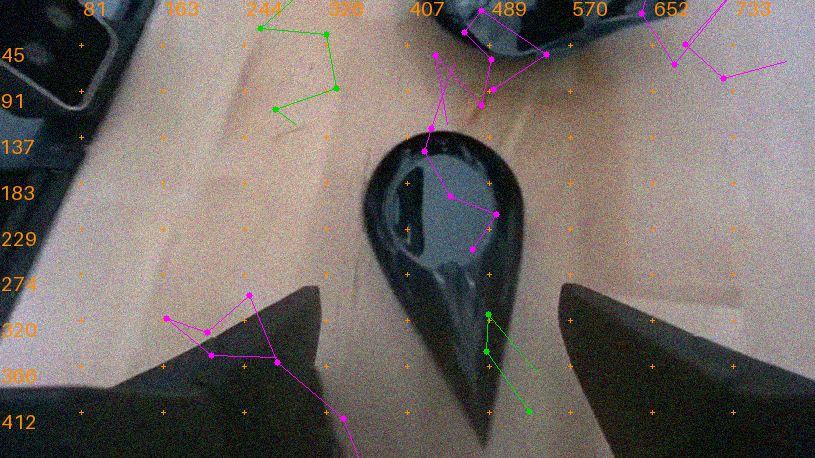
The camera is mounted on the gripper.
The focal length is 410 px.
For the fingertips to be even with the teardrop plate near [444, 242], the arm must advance 0.7 inches.
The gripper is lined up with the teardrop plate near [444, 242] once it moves 0.1 inches to the right and 0.4 inches up.
